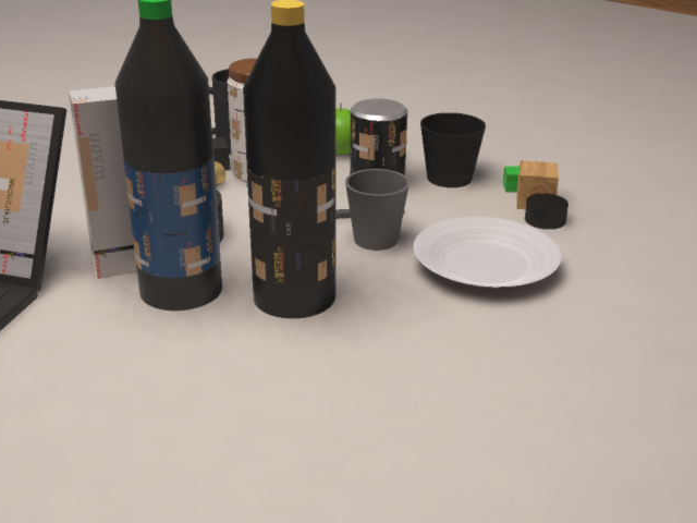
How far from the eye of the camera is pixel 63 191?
123.1cm

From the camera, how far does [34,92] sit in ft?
5.155

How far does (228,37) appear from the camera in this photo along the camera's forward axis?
1872 millimetres

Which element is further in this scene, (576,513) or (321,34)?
(321,34)

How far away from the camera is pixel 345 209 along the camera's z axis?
1.164 meters

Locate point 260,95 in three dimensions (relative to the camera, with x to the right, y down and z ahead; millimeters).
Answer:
(-80, -152, 858)

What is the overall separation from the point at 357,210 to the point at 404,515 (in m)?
0.436

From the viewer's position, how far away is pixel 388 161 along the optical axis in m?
1.203

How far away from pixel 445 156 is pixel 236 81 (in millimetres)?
286

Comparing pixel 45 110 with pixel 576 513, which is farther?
pixel 45 110

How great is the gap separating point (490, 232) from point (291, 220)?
0.303 metres

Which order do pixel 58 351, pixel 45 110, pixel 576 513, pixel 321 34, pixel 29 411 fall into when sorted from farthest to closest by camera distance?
pixel 321 34
pixel 45 110
pixel 58 351
pixel 29 411
pixel 576 513

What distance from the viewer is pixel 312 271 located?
3.094ft

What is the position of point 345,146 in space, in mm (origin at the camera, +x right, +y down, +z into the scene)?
(-4, -162, 1319)

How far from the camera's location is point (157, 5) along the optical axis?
85.3 cm

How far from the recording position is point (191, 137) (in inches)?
35.24

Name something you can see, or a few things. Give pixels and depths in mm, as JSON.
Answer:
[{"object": "cup", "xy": [451, 150], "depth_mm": 1215}, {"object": "box", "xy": [104, 180], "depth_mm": 982}, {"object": "bottle", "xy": [169, 165], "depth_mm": 898}]

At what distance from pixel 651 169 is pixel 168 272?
0.724 m
